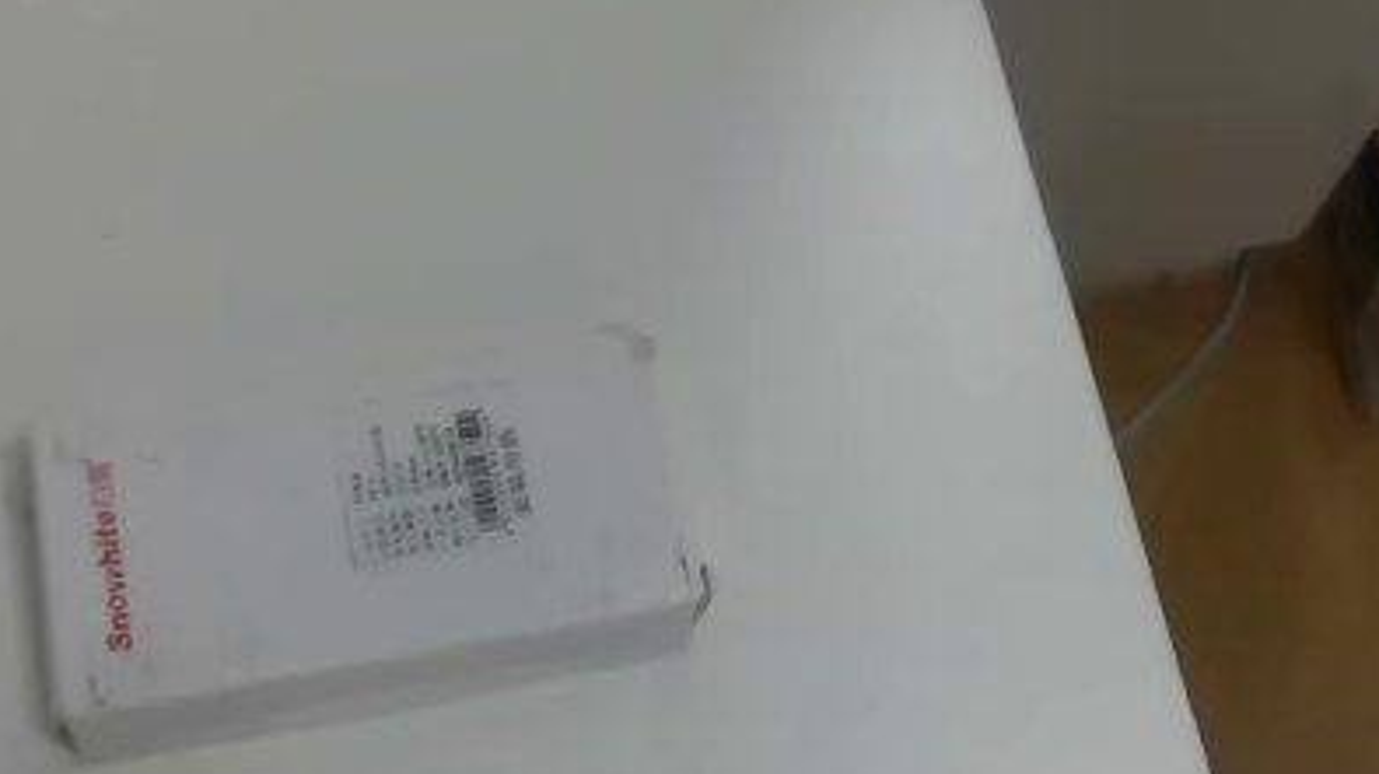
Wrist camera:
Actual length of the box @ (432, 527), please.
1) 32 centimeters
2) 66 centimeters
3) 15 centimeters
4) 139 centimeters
3
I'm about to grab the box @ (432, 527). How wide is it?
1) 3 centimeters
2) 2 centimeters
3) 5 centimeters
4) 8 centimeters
4
